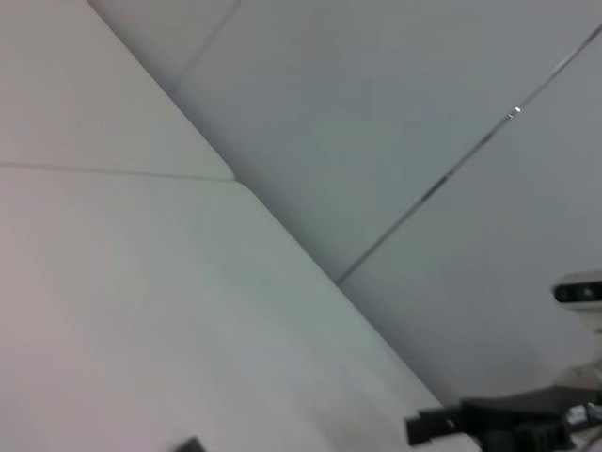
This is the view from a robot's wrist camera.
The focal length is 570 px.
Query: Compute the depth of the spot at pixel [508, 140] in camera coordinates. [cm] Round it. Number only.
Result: 73
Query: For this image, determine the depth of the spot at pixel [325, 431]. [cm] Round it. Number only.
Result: 50
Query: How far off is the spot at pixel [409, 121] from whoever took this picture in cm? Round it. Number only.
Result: 77
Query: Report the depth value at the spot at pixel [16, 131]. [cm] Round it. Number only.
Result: 50
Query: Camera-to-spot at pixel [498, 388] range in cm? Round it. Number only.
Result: 77
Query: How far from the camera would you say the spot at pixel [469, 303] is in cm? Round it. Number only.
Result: 77
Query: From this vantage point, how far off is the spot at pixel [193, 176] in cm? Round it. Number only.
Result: 71
